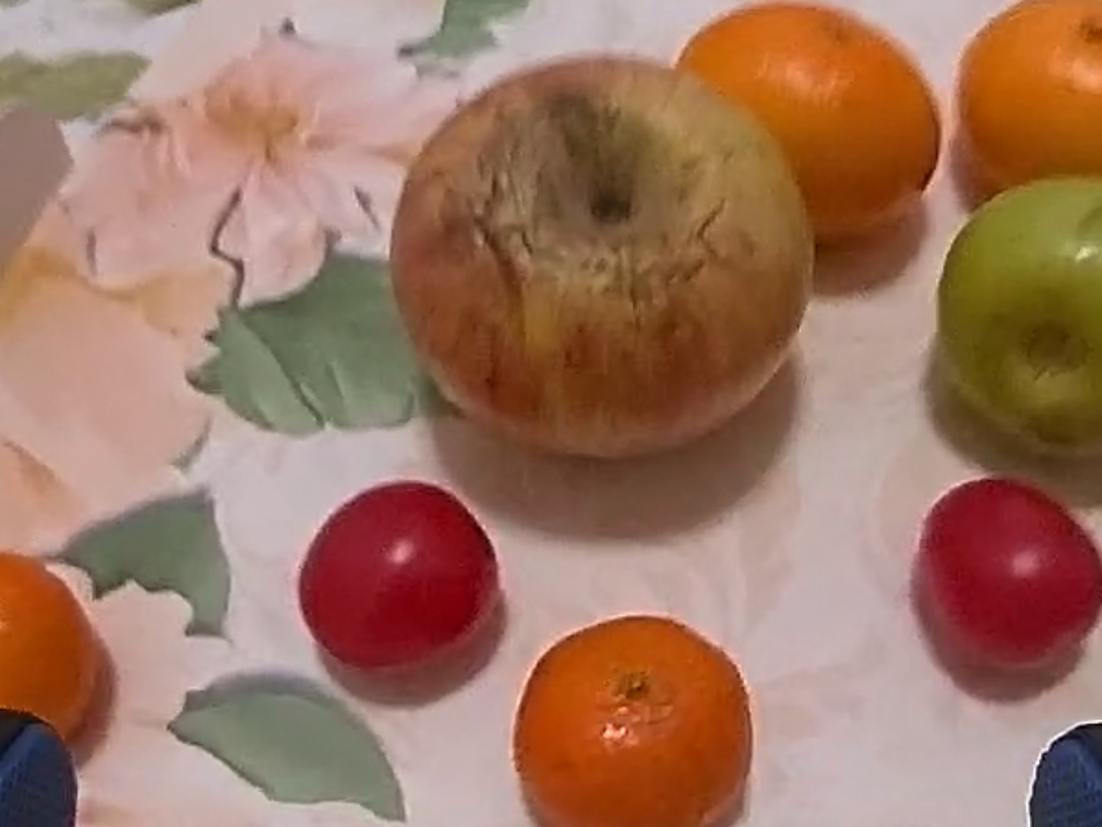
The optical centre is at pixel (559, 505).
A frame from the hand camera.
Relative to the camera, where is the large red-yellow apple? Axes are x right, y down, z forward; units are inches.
(0.2, -0.9, 6.9)
